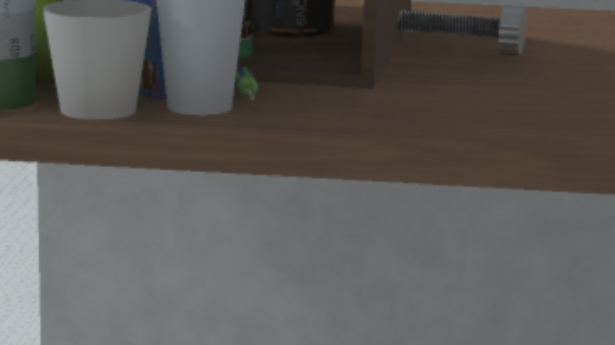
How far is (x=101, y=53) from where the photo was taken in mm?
1263

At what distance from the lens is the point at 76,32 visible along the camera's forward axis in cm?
125.7

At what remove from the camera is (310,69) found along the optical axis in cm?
142.6

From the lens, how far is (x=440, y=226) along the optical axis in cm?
217.8

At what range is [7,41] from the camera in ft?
4.245

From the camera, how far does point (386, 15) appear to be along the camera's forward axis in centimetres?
147.8

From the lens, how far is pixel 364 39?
140.1 centimetres

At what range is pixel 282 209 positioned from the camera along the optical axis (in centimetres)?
219.4

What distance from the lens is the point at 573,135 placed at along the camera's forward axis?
4.195ft
